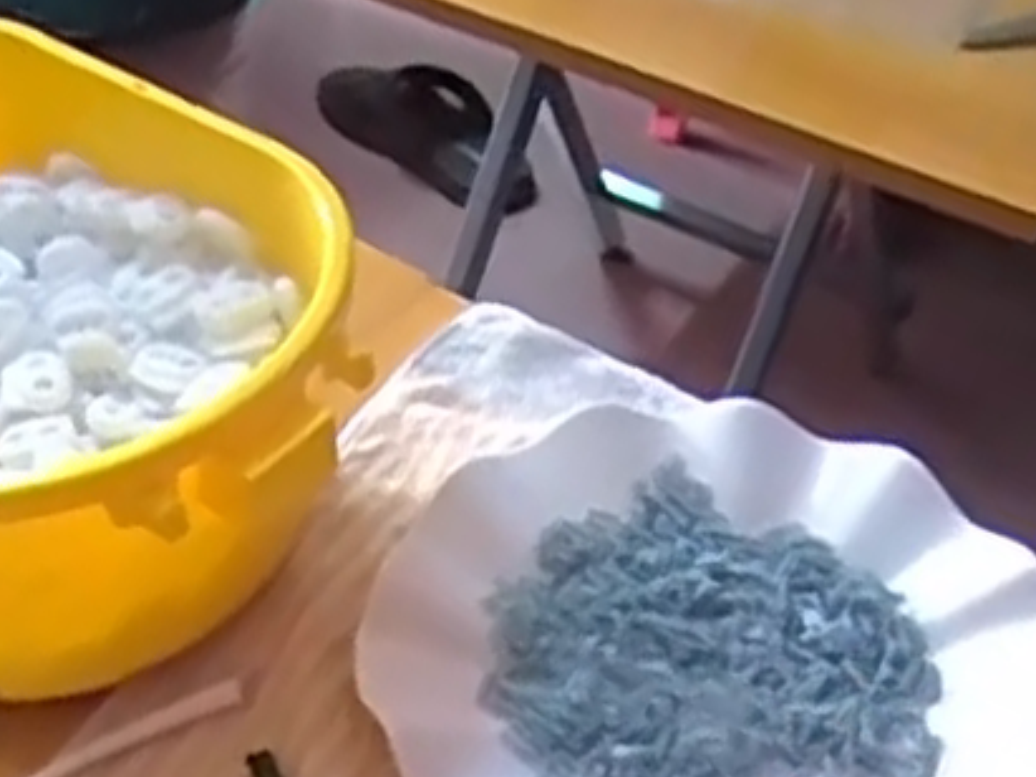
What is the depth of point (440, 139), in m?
1.432
